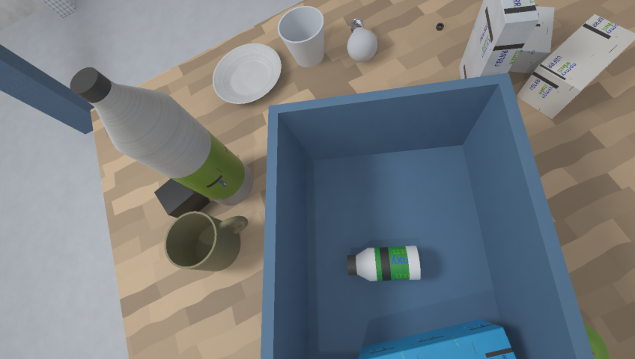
Query: Depth order question: does the mug at pixel (x=199, y=240) come after the plate at pixel (x=246, y=73) going away from the camera? (yes/no)
Result: no
Query: camera distance: the surface at (x=180, y=265) less than the bottle at pixel (x=165, y=137)? (yes/no)
Result: no
Query: At what distance from the camera does the surface at (x=240, y=78) appear, in cm?
Result: Roughly 65 cm from the viewpoint.
Query: Distance of the bulb at pixel (x=361, y=42) from the lens, in cm?
Result: It's 56 cm away.
Query: Which of these two is further from the camera: the surface at (x=300, y=295), the surface at (x=499, y=327)?
Result: That would be the surface at (x=300, y=295).
Query: I need the actual distance from the plate at pixel (x=246, y=73) to the bottle at pixel (x=165, y=137), not the on-screen one. [cm]
Result: Approximately 36 cm.
